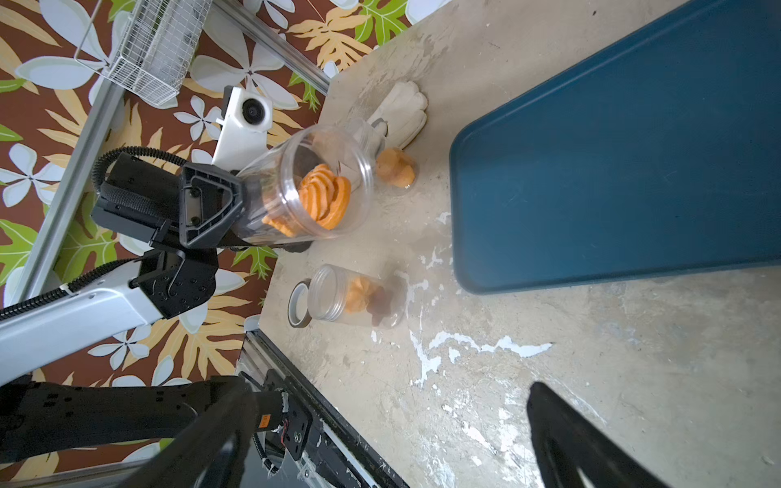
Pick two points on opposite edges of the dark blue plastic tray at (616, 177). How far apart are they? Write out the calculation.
Actual span: about 21.9 cm
Opposite edges: (609, 47), (632, 278)
Span in pixels = sqrt((632 - 609)^2 + (278 - 47)^2) = 232 px
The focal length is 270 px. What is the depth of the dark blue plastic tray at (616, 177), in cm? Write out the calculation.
Distance from the camera = focal length * actual span / span in pixels = 270 * 21.9 / 232 = 25.5 cm
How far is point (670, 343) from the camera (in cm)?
20.6
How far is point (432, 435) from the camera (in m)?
0.318
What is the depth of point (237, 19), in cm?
67.3
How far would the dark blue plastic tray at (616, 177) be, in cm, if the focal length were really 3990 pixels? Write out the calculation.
Distance from the camera = focal length * actual span / span in pixels = 3990 * 21.9 / 232 = 376.6 cm
